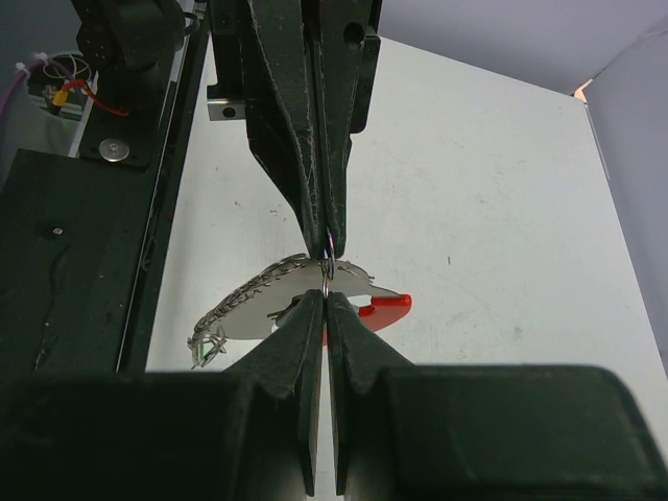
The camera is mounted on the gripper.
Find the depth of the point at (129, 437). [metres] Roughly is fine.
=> ~0.03 metres
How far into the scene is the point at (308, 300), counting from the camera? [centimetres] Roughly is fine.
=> ~13 centimetres
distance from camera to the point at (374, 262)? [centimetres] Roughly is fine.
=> ~50 centimetres
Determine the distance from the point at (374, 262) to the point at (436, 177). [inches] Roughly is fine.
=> ~7 inches
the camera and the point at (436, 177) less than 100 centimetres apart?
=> yep
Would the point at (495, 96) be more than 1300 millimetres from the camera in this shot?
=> nope
